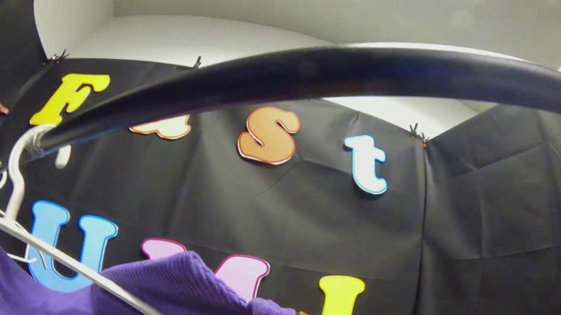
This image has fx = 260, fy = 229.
**Pixel (324, 179) is how far from the camera? (Unit: m) No need to be exact.**
Roughly 0.82 m

**Tell me how far it is between pixel (220, 88) and pixel (231, 133). (Unit: m) No need to be exact.**
Roughly 0.77 m

**What's the depth to the black rail at (333, 76)? (Unit: m) No need to be exact.**
Roughly 0.06 m

**Kindly provide the distance between pixel (407, 26) and the black rail at (333, 76). (Unit: m) No need to be exact.**
Roughly 2.27 m

**What's the spatial distance between pixel (219, 104) and pixel (324, 179)? (Unit: m) No need to be exact.**
Roughly 0.78 m

